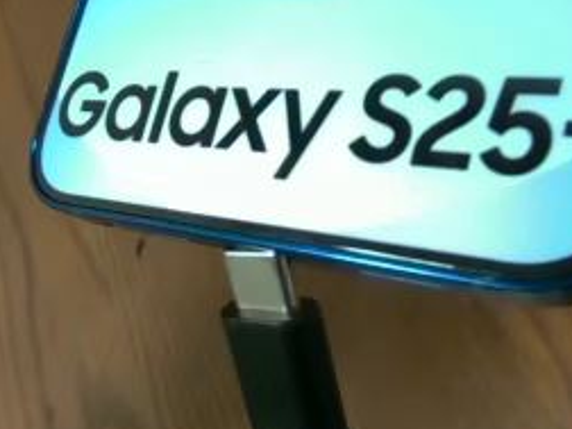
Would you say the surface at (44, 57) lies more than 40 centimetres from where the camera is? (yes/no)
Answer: Yes
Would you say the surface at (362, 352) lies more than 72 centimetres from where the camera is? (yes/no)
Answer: No
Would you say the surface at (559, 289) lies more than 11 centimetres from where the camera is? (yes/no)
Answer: No
